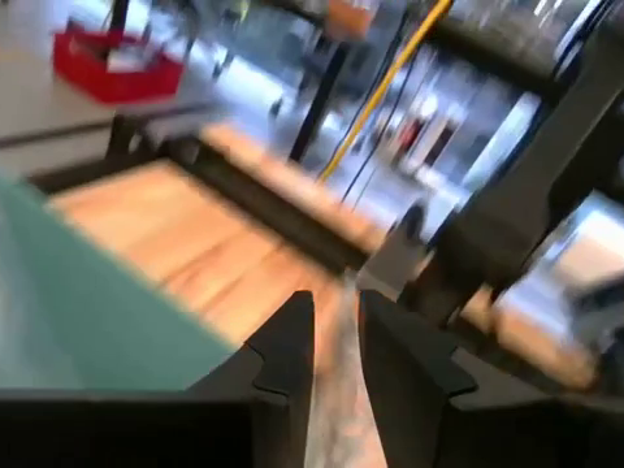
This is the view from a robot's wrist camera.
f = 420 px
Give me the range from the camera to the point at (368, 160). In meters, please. 3.108
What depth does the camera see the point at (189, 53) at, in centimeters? 322.8
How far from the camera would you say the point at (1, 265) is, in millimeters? 179
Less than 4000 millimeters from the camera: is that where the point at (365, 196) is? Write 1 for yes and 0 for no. 1
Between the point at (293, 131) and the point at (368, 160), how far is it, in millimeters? 617
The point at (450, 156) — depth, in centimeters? 326.6
